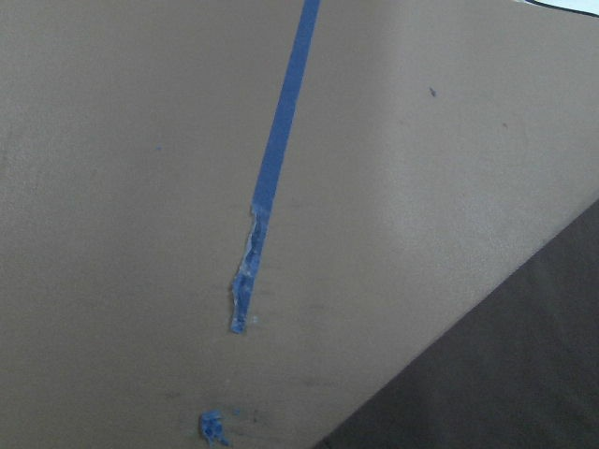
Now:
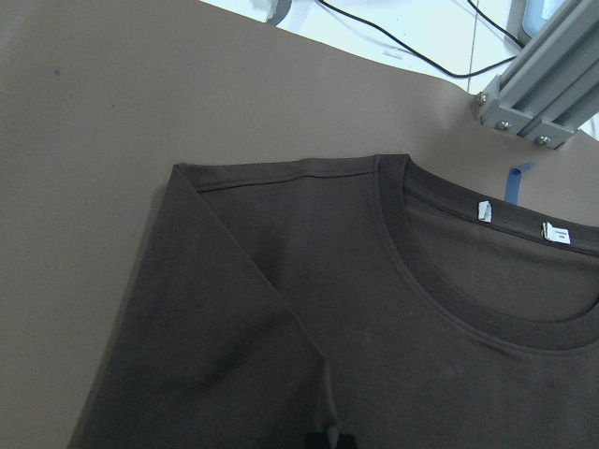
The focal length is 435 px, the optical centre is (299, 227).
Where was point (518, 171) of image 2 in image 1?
out of view
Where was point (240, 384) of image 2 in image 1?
out of view
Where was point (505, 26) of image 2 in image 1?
out of view
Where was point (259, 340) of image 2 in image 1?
out of view
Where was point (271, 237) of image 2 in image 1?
out of view
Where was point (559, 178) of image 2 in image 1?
out of view
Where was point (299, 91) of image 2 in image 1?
out of view
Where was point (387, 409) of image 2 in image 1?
out of view
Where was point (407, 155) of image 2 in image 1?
out of view
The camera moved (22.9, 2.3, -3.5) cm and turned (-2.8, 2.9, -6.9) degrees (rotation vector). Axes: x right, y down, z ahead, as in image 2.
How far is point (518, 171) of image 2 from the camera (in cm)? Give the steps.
Match in image 1: out of view, so can't triangulate
Estimated depth ≈ 32.2 cm
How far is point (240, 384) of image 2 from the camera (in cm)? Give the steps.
Match in image 1: out of view, so can't triangulate
Estimated depth ≈ 21.3 cm
